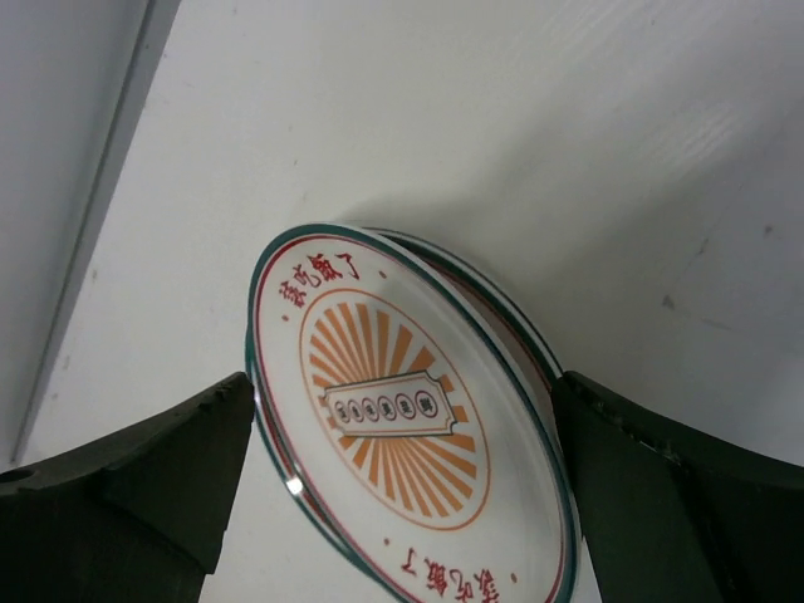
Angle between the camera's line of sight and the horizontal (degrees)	50°
